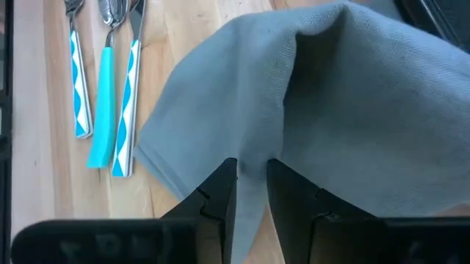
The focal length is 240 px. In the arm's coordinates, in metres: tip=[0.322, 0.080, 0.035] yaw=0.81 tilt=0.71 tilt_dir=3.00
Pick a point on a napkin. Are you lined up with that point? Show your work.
Napkin: at (252, 149)
Going straight down, the gripper lands at: (262, 172)
Gap right in the image: about -0.004 m
Gap up in the image: about 0.011 m
Image right, in the arm's axes = (cos(yaw), sin(yaw)) = (cos(0.81), sin(0.81)) = (0.689, 0.724)
Image up, in the arm's axes = (-sin(yaw), cos(yaw)) = (-0.724, 0.689)
Move = gap right * image right + gap up * image up = -0.004 * (0.689, 0.724) + 0.011 * (-0.724, 0.689) = (-0.011, 0.005) m
New position = tip + move = (0.322, 0.080) + (-0.011, 0.005) = (0.311, 0.085) m
Distance to move = sqrt((-0.011)^2 + 0.005^2) = 0.012 m
Lined up (within 0.02 m)? 0.012 < 0.02, so yes
